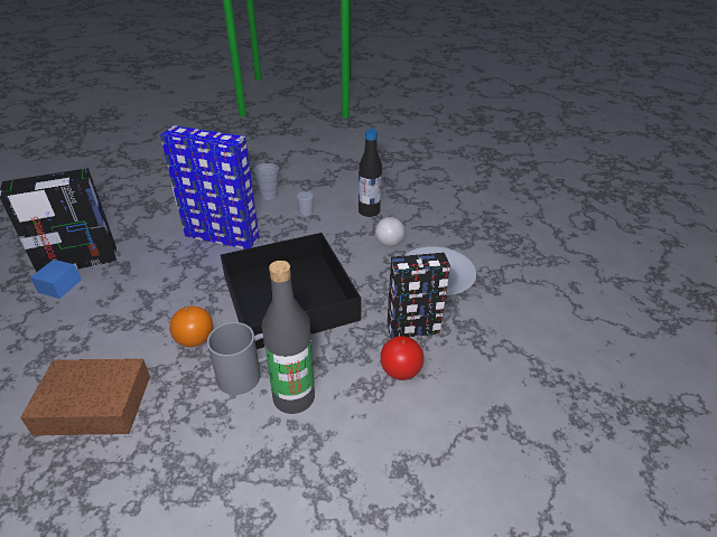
How far is the block at (56, 279) from where the picture was taken? No need to be exact.
Answer:
Roughly 112 cm
If you measured straight from the cylinder at (305, 204) to the bottle at (288, 345) with a ruler, what would you get? No need to be exact.
Answer:
Roughly 64 cm
Which is closer: the cylinder at (305, 204), the bottle at (288, 345)?
Answer:
The bottle
Does the gap between the lens and point (605, 321) exceed 70 cm?
Answer:
Yes
closest to cam between point (597, 244) and point (702, 134)?
Answer:
Point (597, 244)
Who's farther from the camera here, point (46, 152) or point (334, 275)?
Answer:
Point (46, 152)
The ball at (390, 232) is how far from the camera? No need to be exact.
Answer:
Roughly 124 cm
What's the camera's distance to point (276, 448)? No need to be exact.
Answer:
Roughly 86 cm
